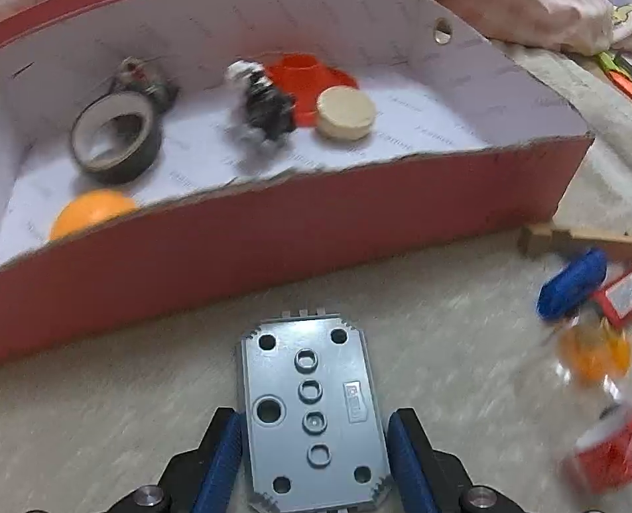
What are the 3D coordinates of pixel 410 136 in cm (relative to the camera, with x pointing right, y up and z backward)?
(5.1, 6.6, -21.2)

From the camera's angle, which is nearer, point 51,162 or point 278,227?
point 278,227

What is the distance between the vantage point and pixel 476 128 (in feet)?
0.73

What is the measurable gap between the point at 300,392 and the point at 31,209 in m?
0.17

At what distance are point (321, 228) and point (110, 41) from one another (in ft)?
0.60

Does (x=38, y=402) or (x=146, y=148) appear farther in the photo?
(x=146, y=148)

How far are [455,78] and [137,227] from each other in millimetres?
216

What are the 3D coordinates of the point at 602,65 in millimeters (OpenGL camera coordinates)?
(357, 258, -380)

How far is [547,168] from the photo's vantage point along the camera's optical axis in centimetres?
14.9

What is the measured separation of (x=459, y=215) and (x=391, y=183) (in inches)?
1.67

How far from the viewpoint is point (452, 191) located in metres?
0.14

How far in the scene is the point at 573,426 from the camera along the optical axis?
0.12 metres

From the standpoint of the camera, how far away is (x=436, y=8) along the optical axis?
0.22m

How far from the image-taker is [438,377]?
0.13 metres

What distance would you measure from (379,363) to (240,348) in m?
0.05

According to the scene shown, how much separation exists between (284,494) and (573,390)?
115 millimetres

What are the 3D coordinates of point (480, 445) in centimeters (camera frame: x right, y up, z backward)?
(5.6, -6.1, -11.7)

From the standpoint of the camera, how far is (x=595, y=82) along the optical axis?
31.1 cm

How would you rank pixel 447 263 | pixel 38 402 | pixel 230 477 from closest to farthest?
pixel 230 477 → pixel 38 402 → pixel 447 263

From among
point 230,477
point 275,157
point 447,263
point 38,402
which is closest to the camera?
point 230,477

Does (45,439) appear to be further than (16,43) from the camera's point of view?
No

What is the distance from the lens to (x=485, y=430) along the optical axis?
4.72 inches

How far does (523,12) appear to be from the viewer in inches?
12.27
